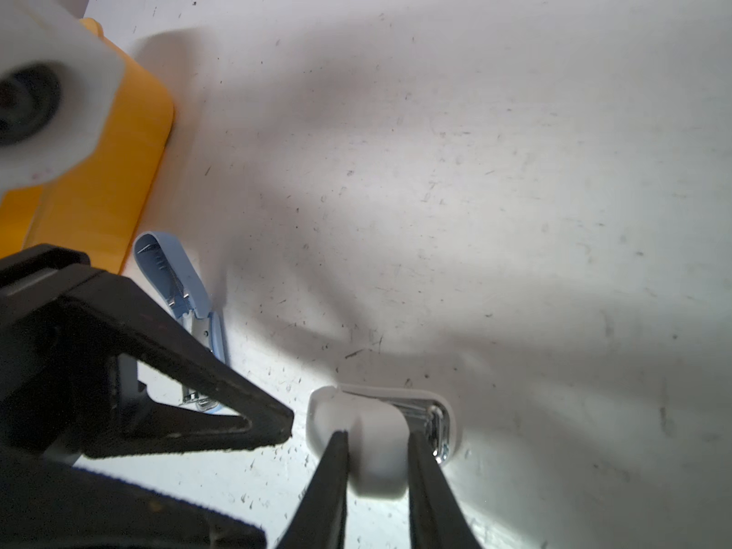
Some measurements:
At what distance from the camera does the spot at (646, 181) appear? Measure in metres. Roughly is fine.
around 0.11 m
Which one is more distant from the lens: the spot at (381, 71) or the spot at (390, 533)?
the spot at (381, 71)
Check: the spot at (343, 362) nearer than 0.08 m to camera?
no
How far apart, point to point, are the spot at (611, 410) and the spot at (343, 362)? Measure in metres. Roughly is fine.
around 0.11 m
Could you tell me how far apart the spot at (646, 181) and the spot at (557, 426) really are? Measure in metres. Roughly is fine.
around 0.09 m
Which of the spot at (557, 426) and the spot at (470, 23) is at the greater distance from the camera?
the spot at (470, 23)
